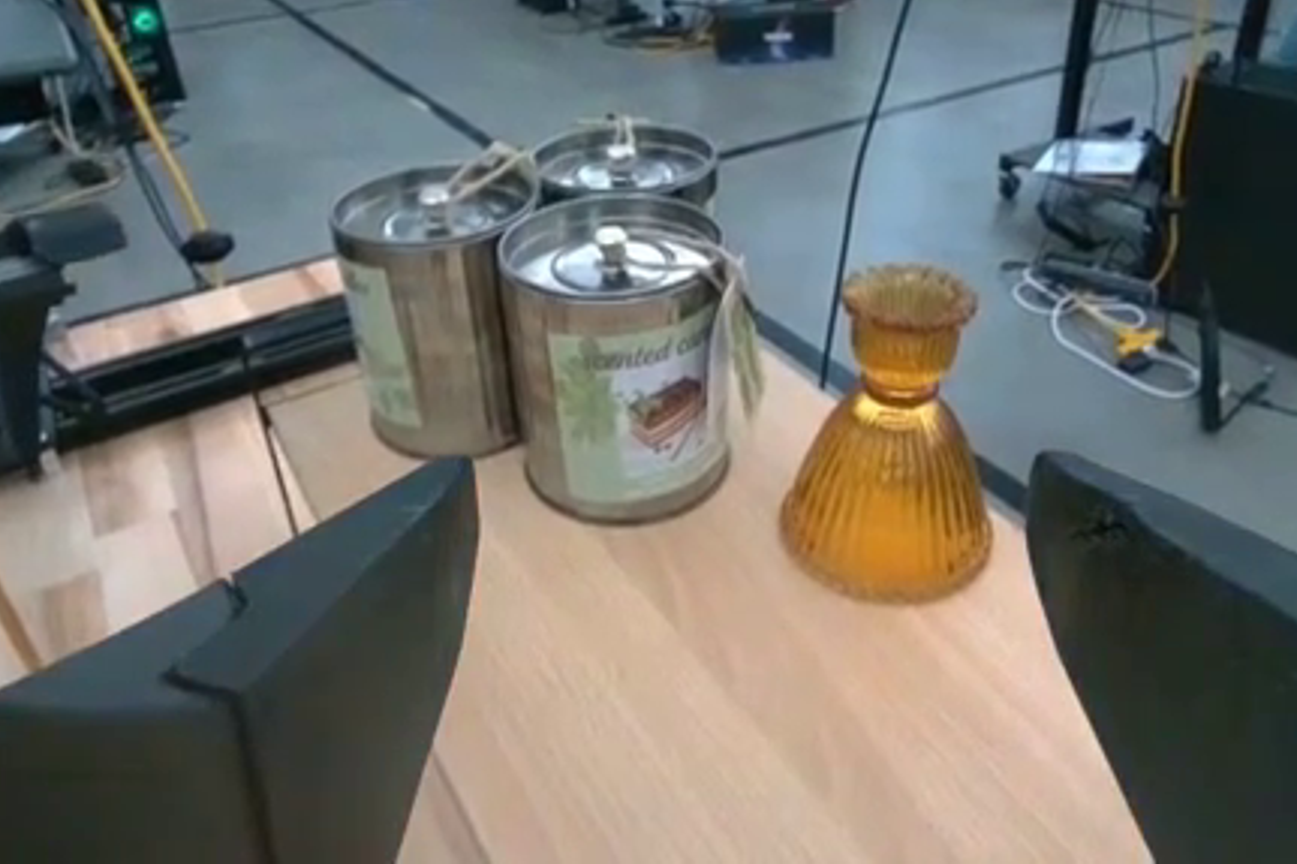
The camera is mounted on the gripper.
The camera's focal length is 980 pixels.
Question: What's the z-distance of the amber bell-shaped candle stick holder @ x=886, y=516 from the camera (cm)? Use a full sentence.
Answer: The estimated depth of the amber bell-shaped candle stick holder @ x=886, y=516 from the camera is 30.1 cm.

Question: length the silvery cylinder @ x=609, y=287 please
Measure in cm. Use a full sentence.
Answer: The maximum extent of the silvery cylinder @ x=609, y=287 is roughly 11.4 cm.

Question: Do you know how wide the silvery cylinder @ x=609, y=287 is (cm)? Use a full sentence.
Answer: The physical width of the silvery cylinder @ x=609, y=287 comes out to 6.5 cm.

